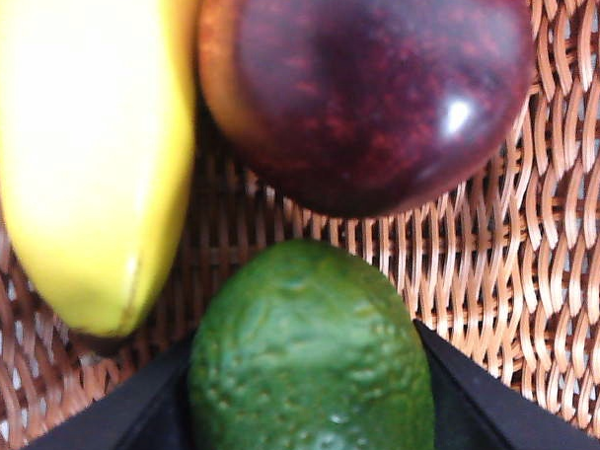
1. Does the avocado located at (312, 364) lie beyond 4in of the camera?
nope
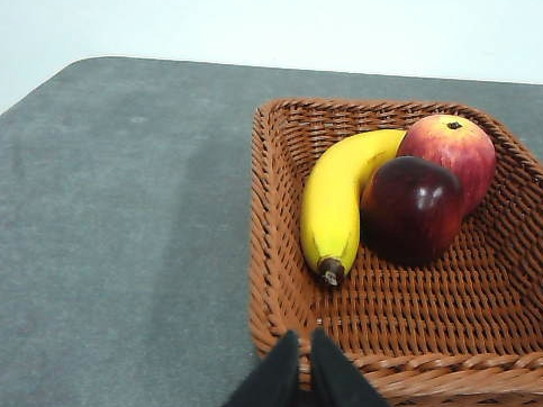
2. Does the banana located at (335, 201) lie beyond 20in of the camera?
nope
